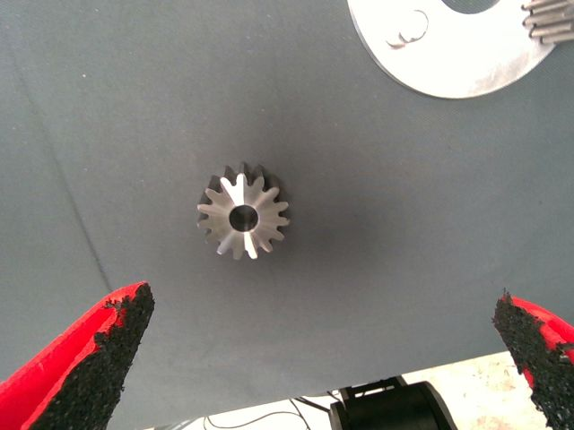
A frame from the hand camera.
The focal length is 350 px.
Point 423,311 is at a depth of 28 centimeters.
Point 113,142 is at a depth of 21 centimeters.
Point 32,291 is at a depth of 23 centimeters.
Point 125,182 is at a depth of 21 centimeters.
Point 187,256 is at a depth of 24 centimeters.
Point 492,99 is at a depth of 22 centimeters.
